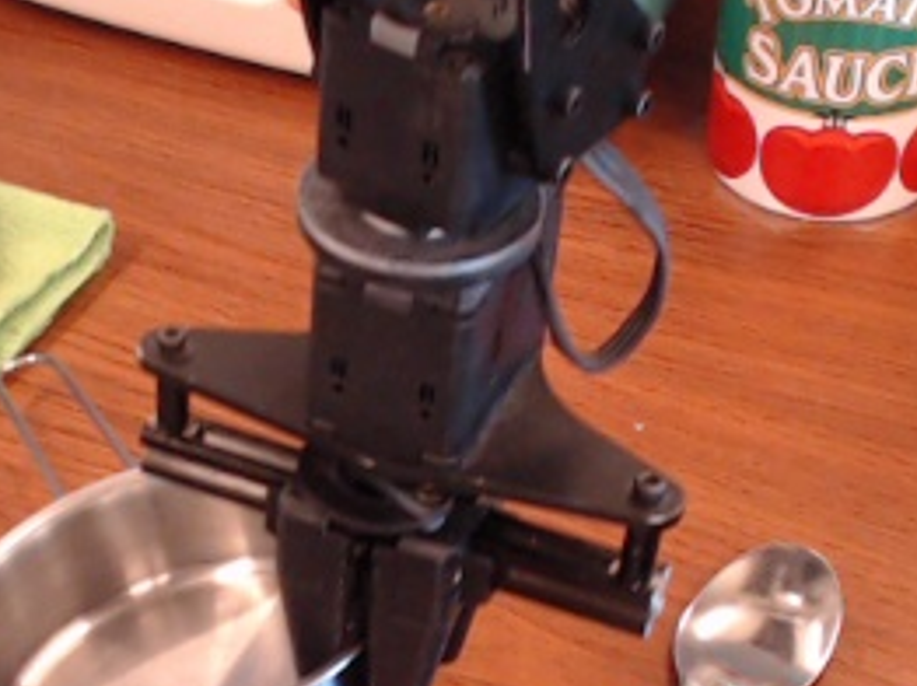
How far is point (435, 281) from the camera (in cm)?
33.3
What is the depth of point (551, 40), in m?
0.311
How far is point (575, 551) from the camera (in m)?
0.378
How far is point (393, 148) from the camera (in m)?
0.329
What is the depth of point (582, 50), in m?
0.321
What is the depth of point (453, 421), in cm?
35.8
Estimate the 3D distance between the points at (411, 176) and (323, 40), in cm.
2.8
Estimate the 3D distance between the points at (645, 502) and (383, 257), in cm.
6.5
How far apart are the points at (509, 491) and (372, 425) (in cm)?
2.6
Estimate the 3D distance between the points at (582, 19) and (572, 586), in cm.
10.2
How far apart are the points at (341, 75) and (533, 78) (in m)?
0.033
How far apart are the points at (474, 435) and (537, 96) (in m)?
0.073
